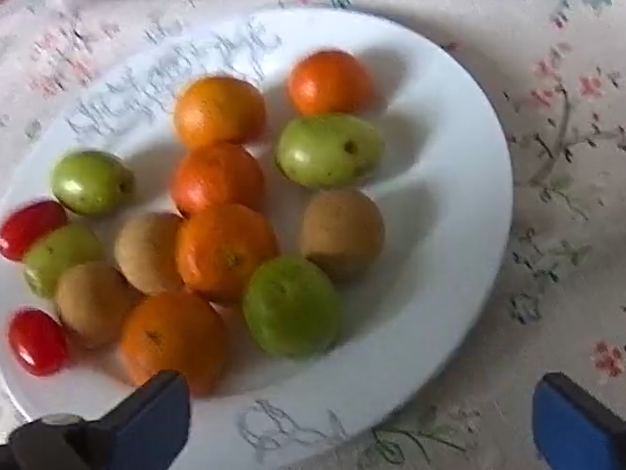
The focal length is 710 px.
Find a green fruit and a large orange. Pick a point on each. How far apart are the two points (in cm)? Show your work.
Green fruit: pixel (293, 310), depth ≈ 19.9 cm
Large orange: pixel (225, 242), depth ≈ 21.7 cm
Gap across the image ≈ 3.0 cm
Depth gap = 21.7 − 19.9 = 1.8 cm
Distance = √(gap across the image² + depth gap²) = √(3.0² + 1.8²) = 3.5 cm
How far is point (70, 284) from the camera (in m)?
0.23
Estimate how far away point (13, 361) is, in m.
0.23
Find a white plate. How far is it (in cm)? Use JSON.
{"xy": [440, 182], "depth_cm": 24.0}
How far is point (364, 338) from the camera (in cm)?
21.3
